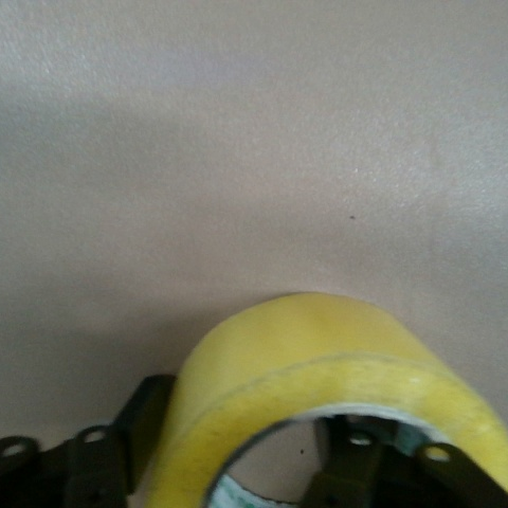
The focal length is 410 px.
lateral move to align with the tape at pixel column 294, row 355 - 0.7 inches to the right
